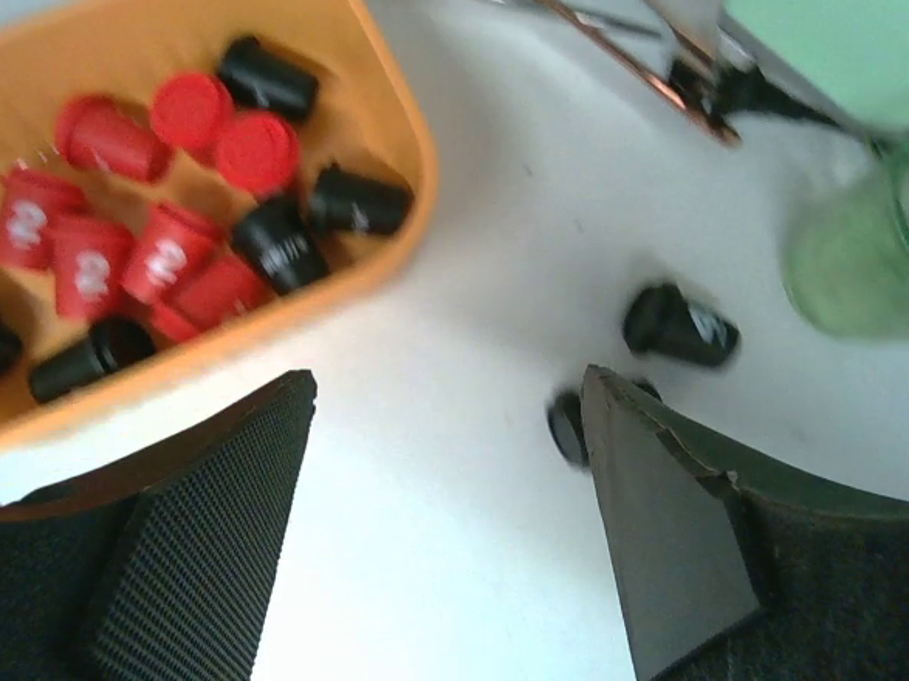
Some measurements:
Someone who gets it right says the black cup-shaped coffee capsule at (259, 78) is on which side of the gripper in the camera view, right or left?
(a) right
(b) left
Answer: b
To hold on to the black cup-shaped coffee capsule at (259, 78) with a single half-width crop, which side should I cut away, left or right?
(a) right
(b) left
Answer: a
